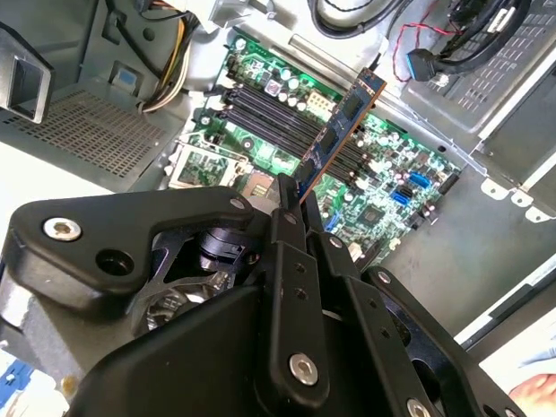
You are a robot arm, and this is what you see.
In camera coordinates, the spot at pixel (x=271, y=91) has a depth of 30.0cm.
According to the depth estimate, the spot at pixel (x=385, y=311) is 9.0cm from the camera.
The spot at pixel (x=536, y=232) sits 25.0cm from the camera.
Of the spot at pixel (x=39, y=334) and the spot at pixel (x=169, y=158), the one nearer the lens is the spot at pixel (x=39, y=334).
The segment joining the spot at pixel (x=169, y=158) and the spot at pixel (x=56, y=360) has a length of 26.4cm.
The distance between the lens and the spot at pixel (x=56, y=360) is 6.3cm.
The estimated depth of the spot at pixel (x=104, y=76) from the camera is 31.2cm.
